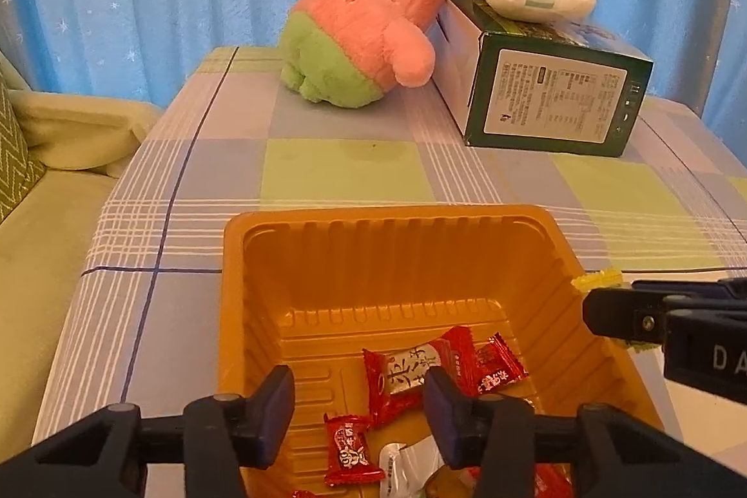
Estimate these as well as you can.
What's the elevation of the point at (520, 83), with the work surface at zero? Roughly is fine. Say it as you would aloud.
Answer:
Eight centimetres.
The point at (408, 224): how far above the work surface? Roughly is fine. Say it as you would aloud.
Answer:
Six centimetres.
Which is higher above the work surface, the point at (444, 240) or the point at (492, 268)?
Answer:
The point at (444, 240).
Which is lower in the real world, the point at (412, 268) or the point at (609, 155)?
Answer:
The point at (609, 155).
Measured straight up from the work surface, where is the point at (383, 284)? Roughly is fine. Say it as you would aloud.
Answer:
Two centimetres.
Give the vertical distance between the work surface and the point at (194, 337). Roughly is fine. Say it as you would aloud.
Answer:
Zero centimetres.
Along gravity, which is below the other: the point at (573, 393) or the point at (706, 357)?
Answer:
The point at (573, 393).
